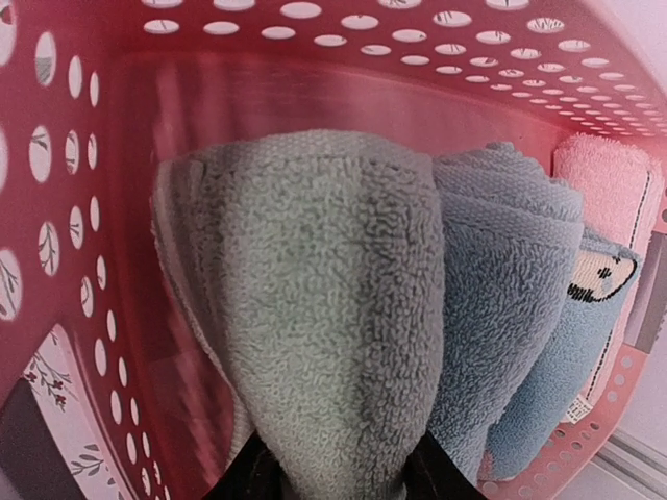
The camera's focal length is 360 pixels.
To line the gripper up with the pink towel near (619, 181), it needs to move 5.5in to the right.
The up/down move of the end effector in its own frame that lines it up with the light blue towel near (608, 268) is 1.4in up.
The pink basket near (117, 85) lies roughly 4.6in from the fingertips.
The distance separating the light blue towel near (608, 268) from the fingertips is 4.3in.
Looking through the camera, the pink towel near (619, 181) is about 5.3in away.
